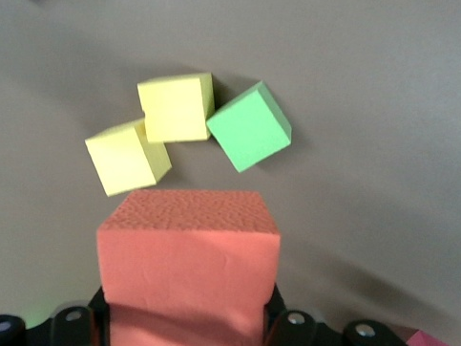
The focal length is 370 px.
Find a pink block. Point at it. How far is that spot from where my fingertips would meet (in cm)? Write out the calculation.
Where the fingertips would meet: pixel (192, 295), depth ~ 16.4 cm
Pink block: pixel (188, 258), depth ~ 12.0 cm
Ahead = object depth - fingertip depth = 12.0 - 16.4 = -4.4 cm
Right of the fingertips ~ 0.1 cm
Down from the fingertips ~ -2.9 cm
Straight-line distance = sqrt(ahead**2 + right**2 + down**2) = sqrt((-4.4)**2 + 0.1**2 + (-2.9)**2) = 5.3 cm
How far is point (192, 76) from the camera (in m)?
0.38
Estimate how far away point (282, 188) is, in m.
0.43
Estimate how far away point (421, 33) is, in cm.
35.7
